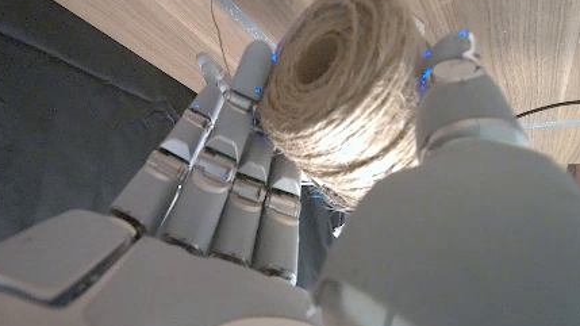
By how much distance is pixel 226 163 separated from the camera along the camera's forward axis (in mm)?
118

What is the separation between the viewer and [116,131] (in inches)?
20.86

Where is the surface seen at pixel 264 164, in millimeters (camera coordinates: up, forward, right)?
(-1, 127, -12)

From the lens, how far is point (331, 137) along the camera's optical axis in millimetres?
106

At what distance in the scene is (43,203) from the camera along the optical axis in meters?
0.432

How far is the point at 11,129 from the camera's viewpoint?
406 mm

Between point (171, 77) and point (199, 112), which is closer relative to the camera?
point (199, 112)

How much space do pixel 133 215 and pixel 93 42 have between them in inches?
22.12

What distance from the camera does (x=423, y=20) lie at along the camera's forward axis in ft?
1.397

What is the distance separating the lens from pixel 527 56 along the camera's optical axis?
0.464 meters

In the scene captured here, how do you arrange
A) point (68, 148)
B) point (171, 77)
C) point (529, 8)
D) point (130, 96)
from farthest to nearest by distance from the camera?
point (171, 77), point (130, 96), point (68, 148), point (529, 8)

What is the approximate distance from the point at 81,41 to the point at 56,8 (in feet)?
0.176

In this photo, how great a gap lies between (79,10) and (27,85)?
0.146 meters

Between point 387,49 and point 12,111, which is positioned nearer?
point 387,49

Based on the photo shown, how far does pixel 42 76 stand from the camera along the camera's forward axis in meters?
0.443

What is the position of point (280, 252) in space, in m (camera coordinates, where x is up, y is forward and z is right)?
(-0.032, 0.115, -0.004)

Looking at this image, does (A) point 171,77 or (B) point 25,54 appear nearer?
(B) point 25,54

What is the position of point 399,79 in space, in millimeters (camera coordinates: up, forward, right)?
(23, 100, 33)

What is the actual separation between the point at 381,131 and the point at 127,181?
55.4cm

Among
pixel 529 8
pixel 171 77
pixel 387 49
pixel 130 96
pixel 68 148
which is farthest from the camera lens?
pixel 171 77

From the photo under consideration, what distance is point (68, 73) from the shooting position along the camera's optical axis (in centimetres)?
47.2

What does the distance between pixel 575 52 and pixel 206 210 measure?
1.750 feet

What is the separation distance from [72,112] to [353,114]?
21.42 inches
